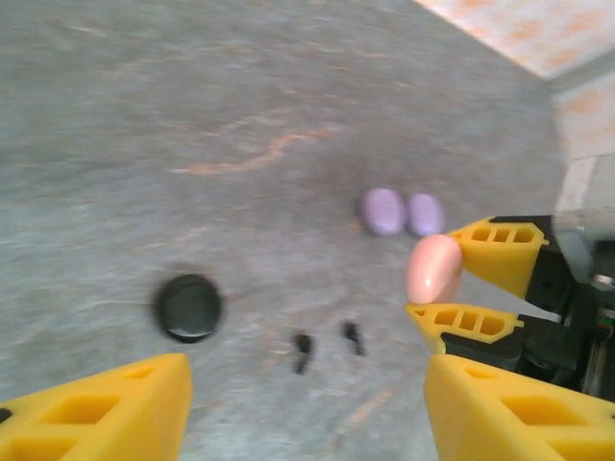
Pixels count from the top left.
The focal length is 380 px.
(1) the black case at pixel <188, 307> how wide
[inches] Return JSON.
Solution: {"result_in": 1.8}
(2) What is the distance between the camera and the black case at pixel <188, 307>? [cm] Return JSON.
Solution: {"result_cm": 26.2}
